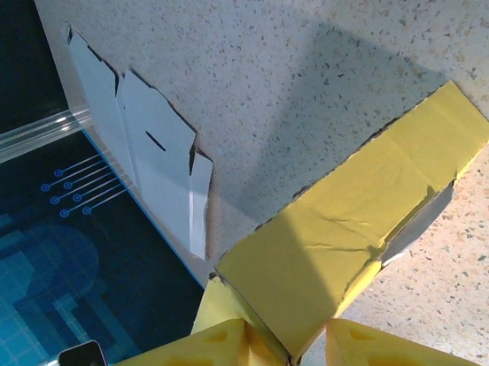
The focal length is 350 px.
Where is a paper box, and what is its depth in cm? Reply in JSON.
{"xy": [296, 272], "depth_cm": 9.4}
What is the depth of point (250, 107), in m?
0.267
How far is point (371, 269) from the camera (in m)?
0.103
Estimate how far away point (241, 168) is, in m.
0.331
